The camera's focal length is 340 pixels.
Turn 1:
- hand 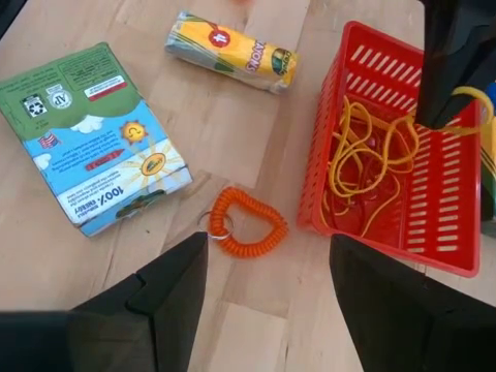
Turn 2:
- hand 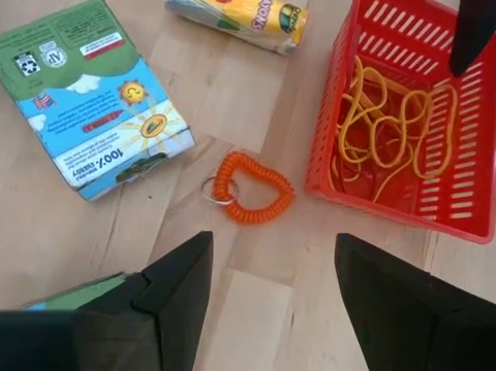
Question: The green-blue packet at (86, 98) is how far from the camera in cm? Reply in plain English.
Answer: That's 18.6 centimetres.

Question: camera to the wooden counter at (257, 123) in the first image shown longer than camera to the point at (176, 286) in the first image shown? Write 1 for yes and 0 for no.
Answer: 1

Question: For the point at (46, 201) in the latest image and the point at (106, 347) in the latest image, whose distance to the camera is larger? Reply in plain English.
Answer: The point at (46, 201) in the latest image is the more distant one.

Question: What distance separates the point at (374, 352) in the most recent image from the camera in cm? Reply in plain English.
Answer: It's 8.1 centimetres away.

